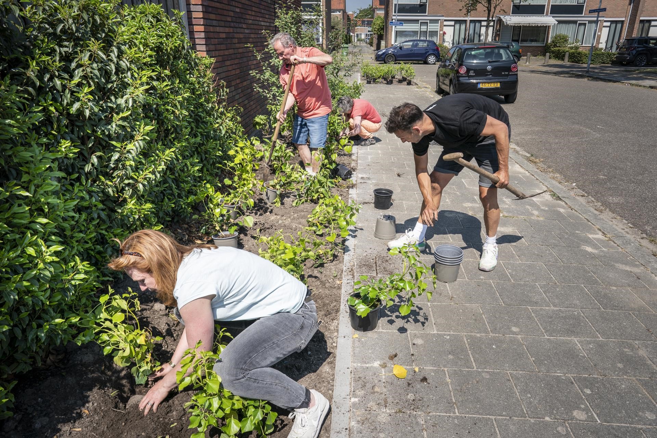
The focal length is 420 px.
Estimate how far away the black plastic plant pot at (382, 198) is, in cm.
544.5
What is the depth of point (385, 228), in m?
4.680
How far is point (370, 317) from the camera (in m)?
3.248
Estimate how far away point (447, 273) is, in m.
3.904
